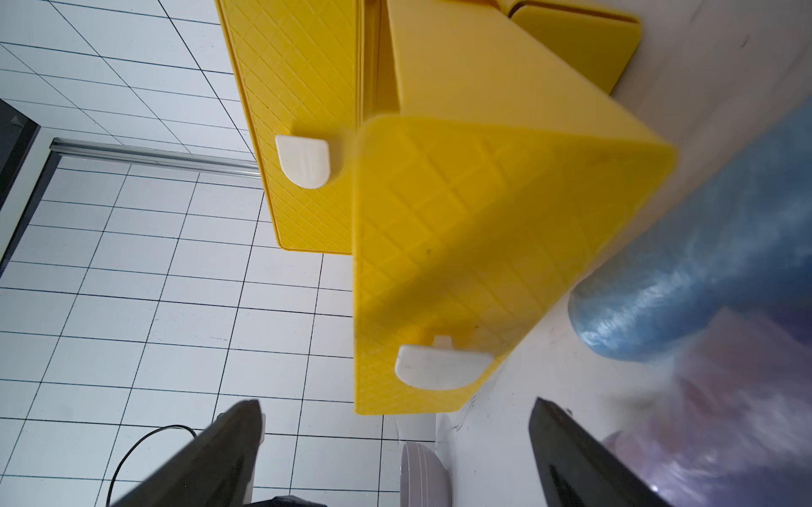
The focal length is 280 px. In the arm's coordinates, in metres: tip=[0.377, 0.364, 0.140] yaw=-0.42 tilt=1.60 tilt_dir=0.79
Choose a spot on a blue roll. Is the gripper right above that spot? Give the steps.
Blue roll: pixel (725, 252)
Spot straight below the gripper: (659, 442)
Error right in the image ≈ 0.061 m
Error up in the image ≈ -0.010 m, after correcting for the viewing angle (in raw pixels, the point is above the landing spot)
Image right, in the arm's axes = (cos(yaw), sin(yaw)) = (cos(-0.42), sin(-0.42)) = (0.913, -0.408)
Image up, in the arm's axes = (-sin(yaw), cos(yaw)) = (0.408, 0.913)
Move = error right · image right + error up · image up = 0.061 · (0.913, -0.408) + (-0.010) · (0.408, 0.913) = (0.052, -0.034) m
Target = tip + move = (0.377, 0.364) + (0.052, -0.034) = (0.429, 0.330) m
Length of the move = √(0.052² + (-0.034)²) = 0.062 m
Lined up (within 0.02 m)? 0.062 ≥ 0.02, so no
